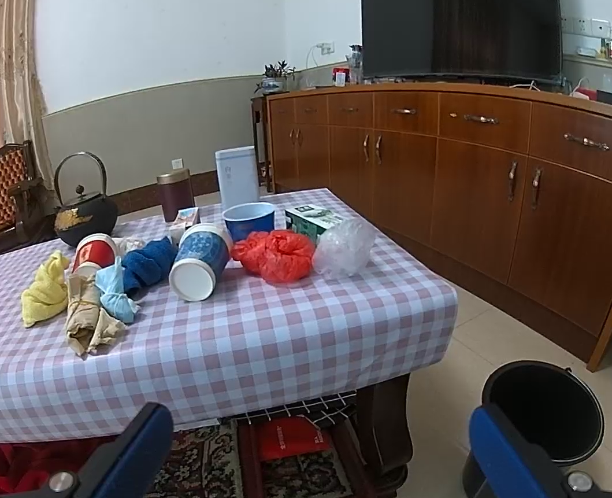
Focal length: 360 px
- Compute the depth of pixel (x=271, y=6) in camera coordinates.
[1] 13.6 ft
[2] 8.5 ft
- 2
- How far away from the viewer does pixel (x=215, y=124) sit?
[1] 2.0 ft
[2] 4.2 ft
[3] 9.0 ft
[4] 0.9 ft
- 3
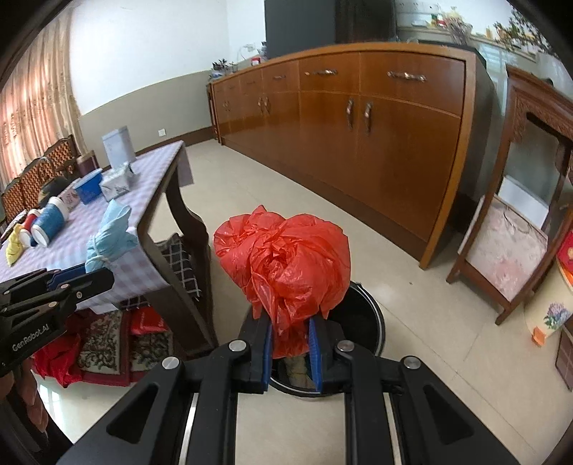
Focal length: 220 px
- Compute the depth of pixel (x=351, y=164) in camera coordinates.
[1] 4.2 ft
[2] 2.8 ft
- 2
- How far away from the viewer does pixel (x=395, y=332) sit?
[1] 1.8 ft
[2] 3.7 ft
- 1
